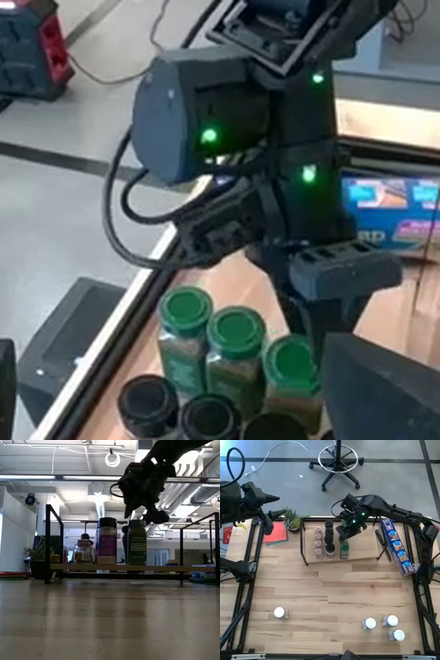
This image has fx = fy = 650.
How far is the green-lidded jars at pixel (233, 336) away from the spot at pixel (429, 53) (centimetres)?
Straight line: 234 cm.
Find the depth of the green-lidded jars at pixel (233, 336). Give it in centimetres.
50 cm, roughly.
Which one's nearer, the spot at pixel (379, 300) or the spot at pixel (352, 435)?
The spot at pixel (352, 435) is the nearer one.
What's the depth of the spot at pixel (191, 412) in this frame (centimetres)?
Somewhere near 45 cm.
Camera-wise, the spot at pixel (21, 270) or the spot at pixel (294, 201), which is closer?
The spot at pixel (294, 201) is closest.
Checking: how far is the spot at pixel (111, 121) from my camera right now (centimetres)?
The camera is 246 cm from the spot at pixel (111, 121).
